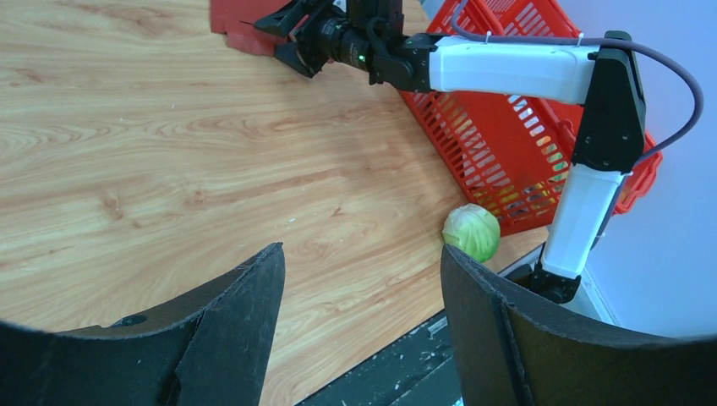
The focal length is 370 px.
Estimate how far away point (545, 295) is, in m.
0.557
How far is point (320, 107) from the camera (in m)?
0.622
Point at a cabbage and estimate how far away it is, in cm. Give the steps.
Pixel: (471, 227)
Endpoints: (448, 216), (498, 244)
Apparent size = √((498 − 448)² + (244 − 216)²) = 57 px
Actual size ≈ 9.1 cm
Distance = focal length × actual size / apparent size = 370 × 9.1 / 57 = 59.1 cm
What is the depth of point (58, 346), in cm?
4.3
